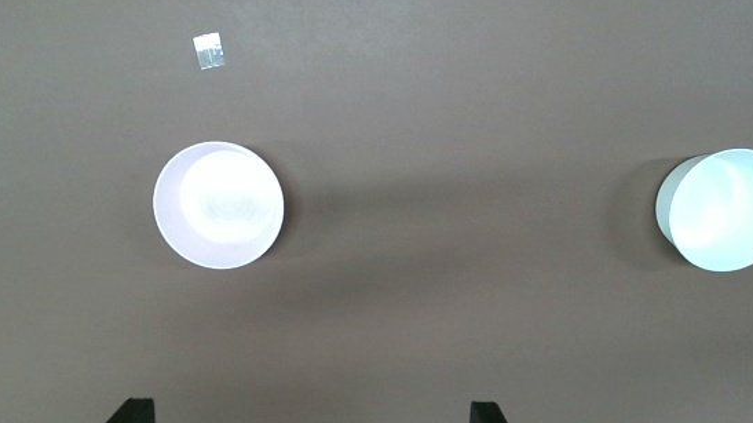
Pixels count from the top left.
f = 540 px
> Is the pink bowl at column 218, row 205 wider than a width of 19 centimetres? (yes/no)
no
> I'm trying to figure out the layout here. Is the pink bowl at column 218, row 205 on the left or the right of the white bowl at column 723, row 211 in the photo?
left
